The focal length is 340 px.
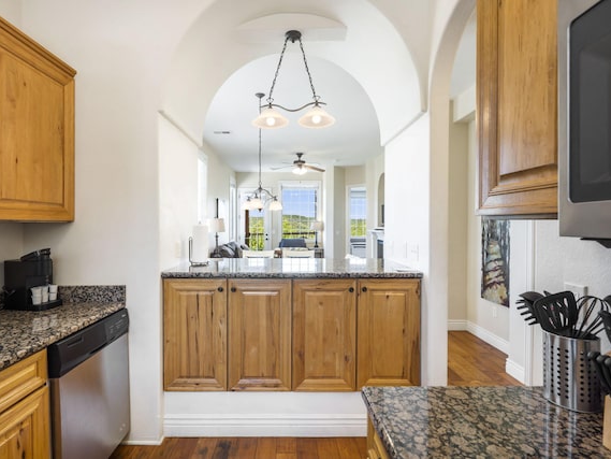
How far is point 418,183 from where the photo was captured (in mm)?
2381

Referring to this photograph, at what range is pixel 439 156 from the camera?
220 centimetres

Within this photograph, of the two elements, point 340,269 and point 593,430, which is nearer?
point 593,430

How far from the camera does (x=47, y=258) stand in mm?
1936

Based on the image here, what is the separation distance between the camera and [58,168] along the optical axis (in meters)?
1.94

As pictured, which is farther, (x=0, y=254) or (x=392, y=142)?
(x=392, y=142)

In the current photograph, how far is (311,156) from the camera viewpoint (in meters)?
8.42

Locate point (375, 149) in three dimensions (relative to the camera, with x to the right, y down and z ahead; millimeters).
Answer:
(1531, -1757, 7656)

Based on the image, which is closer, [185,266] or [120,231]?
[120,231]

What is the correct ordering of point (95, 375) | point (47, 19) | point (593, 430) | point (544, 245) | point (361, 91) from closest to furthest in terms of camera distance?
point (593, 430)
point (544, 245)
point (95, 375)
point (47, 19)
point (361, 91)

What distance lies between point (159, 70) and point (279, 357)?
6.49 ft

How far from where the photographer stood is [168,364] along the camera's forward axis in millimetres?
2205

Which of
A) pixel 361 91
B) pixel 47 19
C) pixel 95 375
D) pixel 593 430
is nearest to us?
pixel 593 430

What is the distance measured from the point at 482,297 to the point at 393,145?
95.3 inches

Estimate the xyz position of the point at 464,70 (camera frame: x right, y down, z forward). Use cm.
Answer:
(160, -160, 354)

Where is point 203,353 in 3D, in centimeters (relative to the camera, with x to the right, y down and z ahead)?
(-67, 81, 222)

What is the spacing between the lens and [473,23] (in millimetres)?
2743

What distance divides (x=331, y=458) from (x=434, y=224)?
157 centimetres

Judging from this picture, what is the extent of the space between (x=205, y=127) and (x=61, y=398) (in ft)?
15.9

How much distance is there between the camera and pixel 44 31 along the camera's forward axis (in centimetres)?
206

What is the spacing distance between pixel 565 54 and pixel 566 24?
0.06 meters

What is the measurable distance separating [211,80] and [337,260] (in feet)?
5.85

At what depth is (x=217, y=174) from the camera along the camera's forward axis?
7.65 meters
